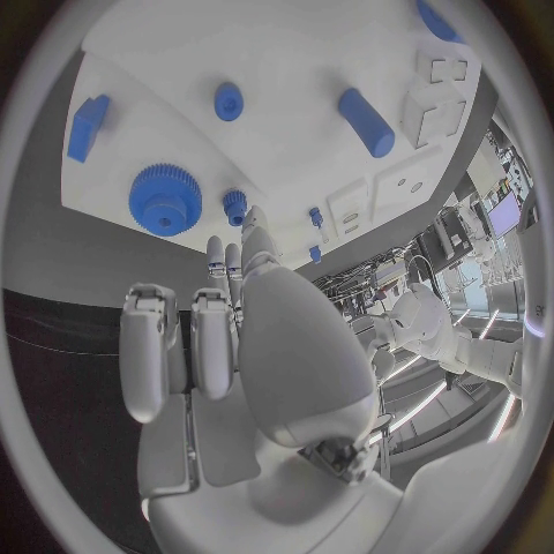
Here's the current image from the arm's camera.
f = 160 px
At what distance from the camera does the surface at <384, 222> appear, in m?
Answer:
~0.254 m
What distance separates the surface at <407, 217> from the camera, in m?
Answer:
~0.275 m
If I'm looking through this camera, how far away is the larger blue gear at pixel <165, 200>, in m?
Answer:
~0.091 m
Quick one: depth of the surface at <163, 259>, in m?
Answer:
~0.181 m
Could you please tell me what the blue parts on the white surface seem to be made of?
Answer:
They seem to be made of plastic.
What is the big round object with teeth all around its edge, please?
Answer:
A blue gear
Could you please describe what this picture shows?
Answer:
A wide-angle view shows a pale robotic hand reaching toward a white surface with several blue parts on it, including two gears and a cylinder, with a cluttered workspace and another robot in the background.
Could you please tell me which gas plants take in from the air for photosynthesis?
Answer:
Carbon dioxide
